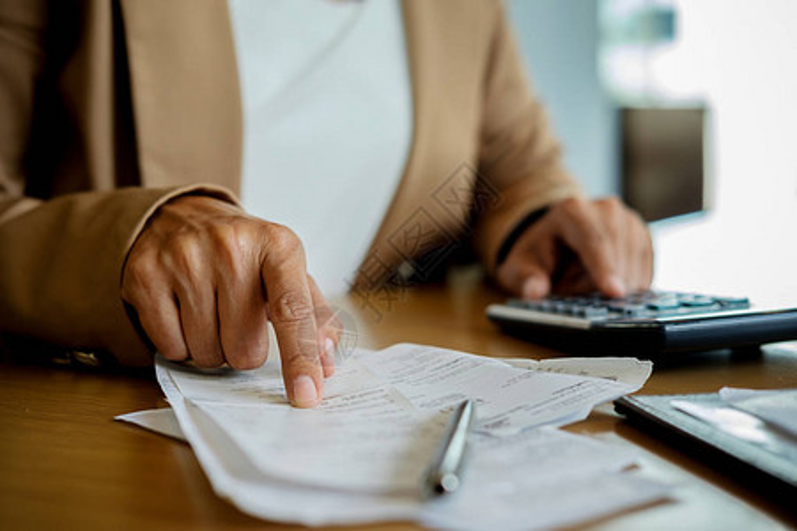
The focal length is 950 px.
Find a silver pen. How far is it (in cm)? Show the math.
Position in the image: (450, 454)
Edges: (431, 496), (470, 400)
Apparent size = √((470 − 431)² + (496 − 400)²) = 104 px
Real size ≈ 5.5 cm
Depth = focal length × real size ÷ apparent size = 950 × 5.5 ÷ 104 = 50.2 cm
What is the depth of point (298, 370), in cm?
64.7
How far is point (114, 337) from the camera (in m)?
0.76
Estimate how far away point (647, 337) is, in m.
0.75
